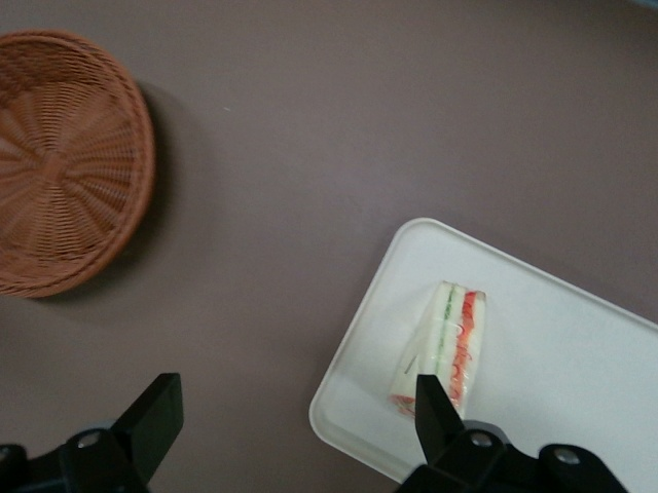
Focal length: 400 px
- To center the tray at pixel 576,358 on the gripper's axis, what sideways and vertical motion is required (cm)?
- right 26.5 centimetres; down 9.8 centimetres
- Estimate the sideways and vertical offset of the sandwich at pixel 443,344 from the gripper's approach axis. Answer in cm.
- right 11.6 centimetres; down 6.5 centimetres
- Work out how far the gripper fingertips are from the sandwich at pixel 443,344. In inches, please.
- around 9.2 inches
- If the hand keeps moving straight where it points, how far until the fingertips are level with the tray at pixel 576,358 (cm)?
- around 23.0 centimetres
